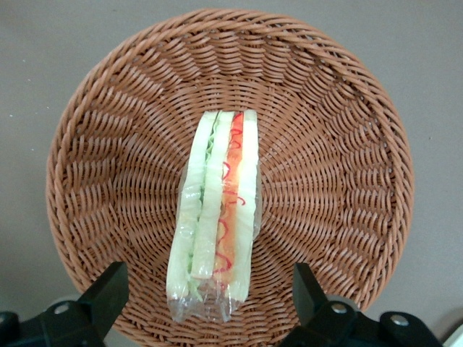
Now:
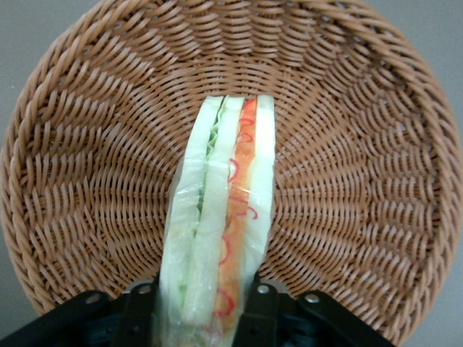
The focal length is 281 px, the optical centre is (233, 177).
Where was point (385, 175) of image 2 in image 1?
[355, 168]
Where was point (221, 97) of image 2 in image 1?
[216, 112]
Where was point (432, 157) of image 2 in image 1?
[387, 152]
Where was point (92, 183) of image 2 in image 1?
[115, 183]
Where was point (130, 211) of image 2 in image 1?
[147, 205]
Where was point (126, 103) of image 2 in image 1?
[142, 117]
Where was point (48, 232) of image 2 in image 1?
[83, 224]
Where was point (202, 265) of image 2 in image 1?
[208, 236]
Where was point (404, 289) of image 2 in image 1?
[372, 259]
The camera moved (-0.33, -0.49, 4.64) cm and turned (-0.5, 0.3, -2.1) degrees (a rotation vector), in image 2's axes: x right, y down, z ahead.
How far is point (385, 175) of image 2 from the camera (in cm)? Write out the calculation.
In image 1: (355, 168)
Lens distortion: small
Without the rotation = (355, 168) rotated by (0.5, -0.3, 2.1) degrees = (354, 170)
Shift in x = 354 − 385 = -31 px
Pixels from centre = 354 − 233 = 121 px
Depth = (focal length × move right − pixels from centre × move ahead) ÷ shift = (281 × (-0.33) − 121 × 4.64) ÷ (-31) = (-92.73 − 561.44) ÷ (-31) = -654.17 ÷ (-31) = 21.1 cm
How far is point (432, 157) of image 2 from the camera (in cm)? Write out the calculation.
In image 1: (387, 152)
Lens distortion: small
Without the rotation = (387, 152) rotated by (0.5, -0.3, 2.1) degrees = (386, 155)
Shift in x = 386 − 432 = -46 px
Pixels from centre = 386 − 233 = 153 px
Depth = (focal length × move right − pixels from centre × move ahead) ÷ shift = (281 × (-0.33) − 153 × 4.64) ÷ (-46) = (-92.73 − 709.92) ÷ (-46) = -802.65 ÷ (-46) = 17.4 cm
